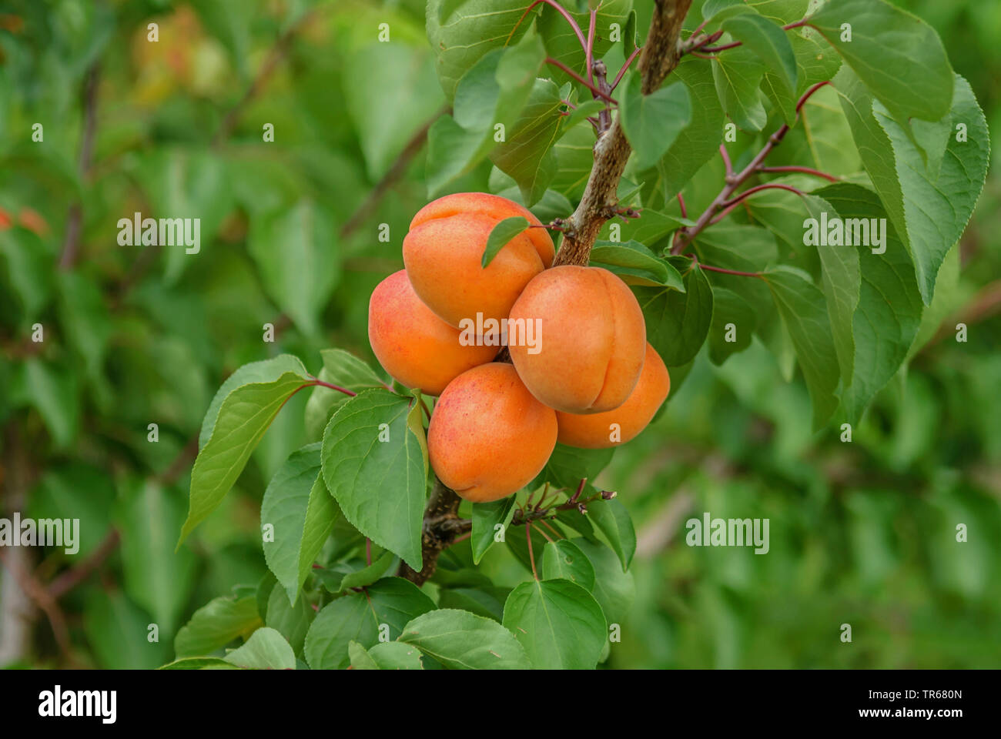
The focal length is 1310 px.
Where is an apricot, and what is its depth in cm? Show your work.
Location: (461, 256)
Endpoints: (403, 259), (551, 255)
Apparent size = sqrt((551 - 403)^2 + (259 - 255)^2) = 148 px
Actual size ≈ 4.5 cm
Depth = focal length * actual size / apparent size = 1310 * 4.5 / 148 = 39.8 cm
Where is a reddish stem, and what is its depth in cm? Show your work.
Location: (741, 42)
Endpoints: (701, 50), (808, 21)
Apparent size = sqrt((808 - 701)^2 + (50 - 21)^2) = 111 px
Actual size ≈ 3.3 cm
Depth = focal length * actual size / apparent size = 1310 * 3.3 / 111 = 38.9 cm
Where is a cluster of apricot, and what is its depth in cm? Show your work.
Location: (543, 376)
Endpoints: (404, 239), (609, 446)
Apparent size = sqrt((609 - 404)^2 + (446 - 239)^2) = 291 px
Actual size ≈ 8.9 cm
Depth = focal length * actual size / apparent size = 1310 * 8.9 / 291 = 40.1 cm
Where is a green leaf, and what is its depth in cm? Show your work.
Location: (876, 303)
Endpoints: (858, 419), (870, 192)
Apparent size = sqrt((870 - 858)^2 + (419 - 192)^2) = 227 px
Actual size ≈ 8.1 cm
Depth = focal length * actual size / apparent size = 1310 * 8.1 / 227 = 46.7 cm
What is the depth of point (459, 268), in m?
0.39
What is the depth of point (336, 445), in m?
0.41
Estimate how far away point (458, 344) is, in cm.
41.6
